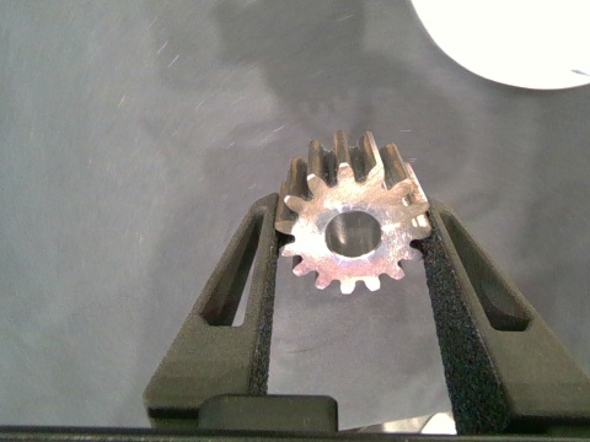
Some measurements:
(1) What is the depth value of the spot at (259, 49)?
Solution: about 16.9 centimeters
(2) What is the depth value of the smaller gear located at (352, 230)?
Solution: about 10.7 centimeters
(3) What is the depth value of the spot at (519, 197)?
Solution: about 20.5 centimeters
(4) What is the depth value of the spot at (554, 165)?
Solution: about 19.7 centimeters
(5) What is the depth value of the spot at (427, 22)?
Solution: about 16.0 centimeters
(6) What is the depth value of the spot at (123, 294)?
Solution: about 22.9 centimeters
